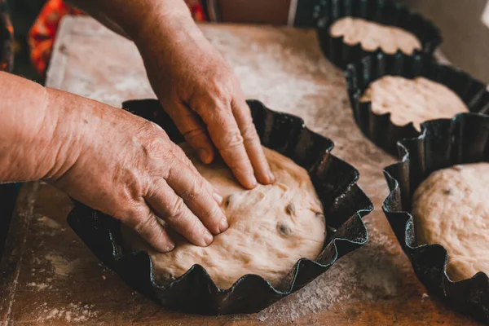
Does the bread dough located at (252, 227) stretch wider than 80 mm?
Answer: Yes
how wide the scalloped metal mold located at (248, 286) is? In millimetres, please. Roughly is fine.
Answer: Approx. 210 mm
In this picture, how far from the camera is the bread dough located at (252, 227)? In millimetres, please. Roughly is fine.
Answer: Approx. 616 mm
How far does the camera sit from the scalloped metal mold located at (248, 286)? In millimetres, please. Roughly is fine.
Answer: Approx. 540 mm
